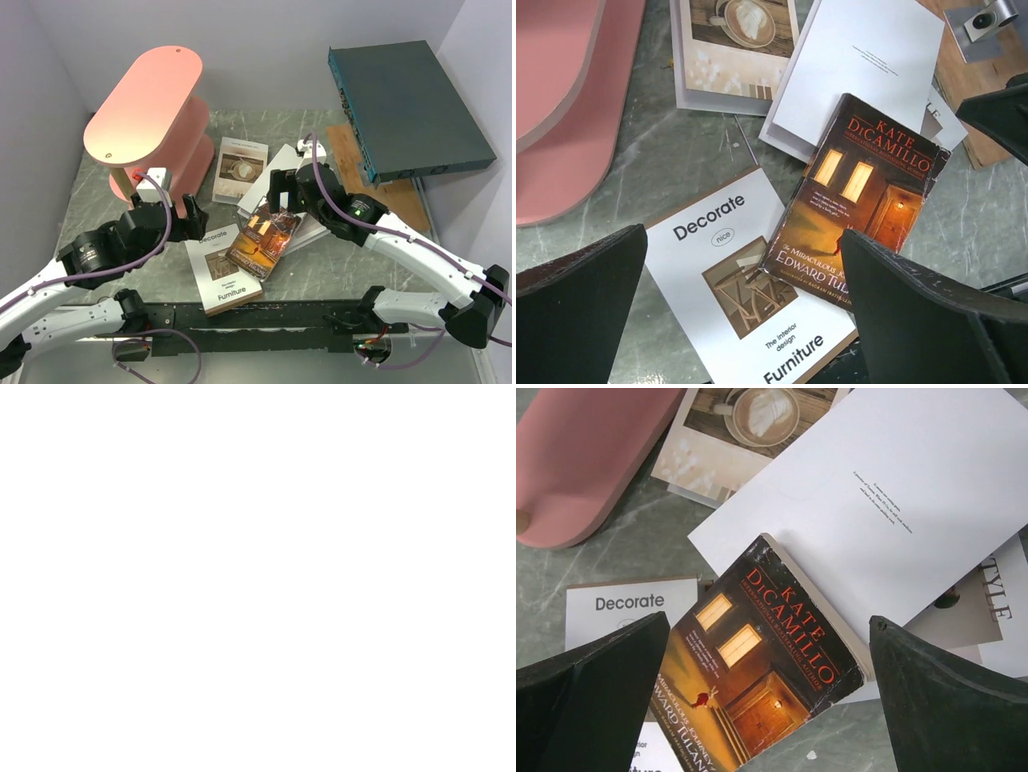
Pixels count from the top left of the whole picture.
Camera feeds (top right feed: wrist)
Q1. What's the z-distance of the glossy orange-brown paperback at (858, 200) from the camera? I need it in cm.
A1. 35.9 cm.

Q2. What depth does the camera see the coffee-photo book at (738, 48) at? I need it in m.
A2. 0.392 m.

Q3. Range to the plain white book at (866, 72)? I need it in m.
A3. 0.408 m.

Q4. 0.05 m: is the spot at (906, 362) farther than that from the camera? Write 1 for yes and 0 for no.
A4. 1

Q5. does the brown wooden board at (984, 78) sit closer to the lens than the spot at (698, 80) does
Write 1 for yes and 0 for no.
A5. 0

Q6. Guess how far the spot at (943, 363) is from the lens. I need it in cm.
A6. 7.1 cm.

